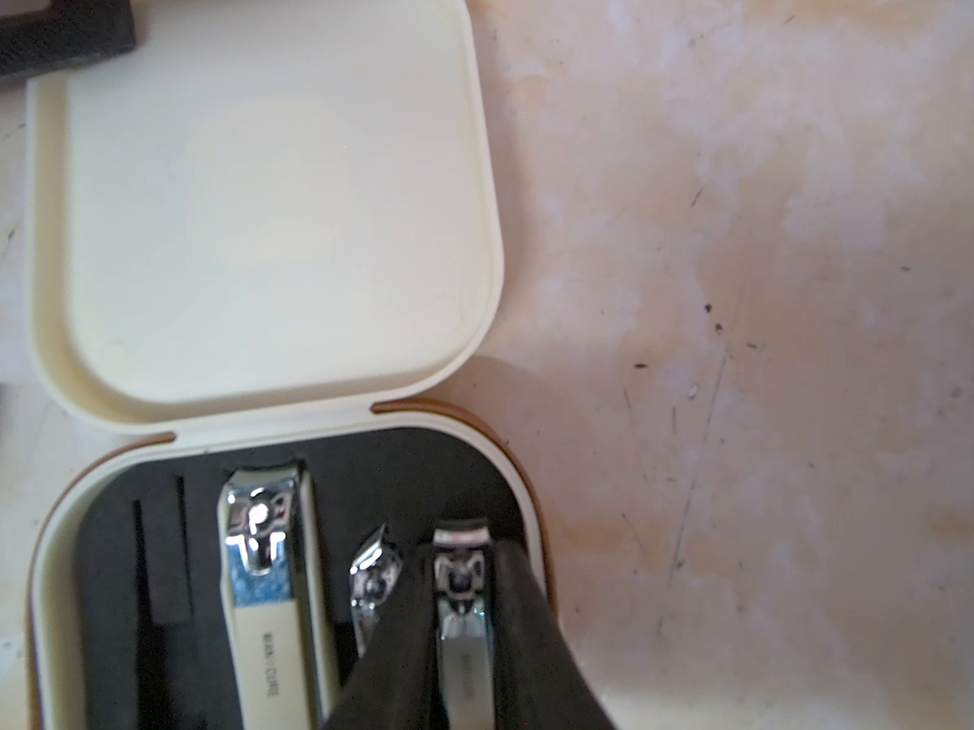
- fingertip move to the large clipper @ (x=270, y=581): 4.1cm to the left; 0.2cm up; 0.1cm back.
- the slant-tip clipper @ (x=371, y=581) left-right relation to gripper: Left.
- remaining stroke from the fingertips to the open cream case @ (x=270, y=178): 5.2cm.
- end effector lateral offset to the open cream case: 4.8cm to the left.
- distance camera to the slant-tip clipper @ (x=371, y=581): 9.8cm.
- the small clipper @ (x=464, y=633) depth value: 8.6cm.
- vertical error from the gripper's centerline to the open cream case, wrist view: 7.2cm up.
